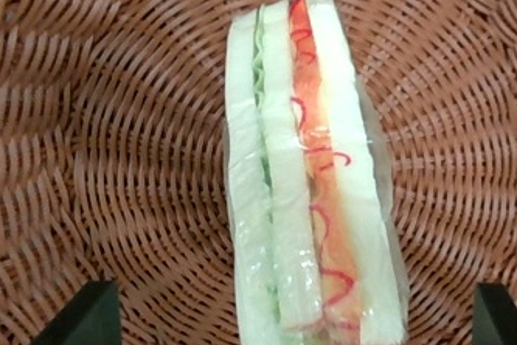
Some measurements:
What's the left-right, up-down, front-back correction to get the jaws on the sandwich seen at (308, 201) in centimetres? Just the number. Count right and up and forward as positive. 0, 1, 3
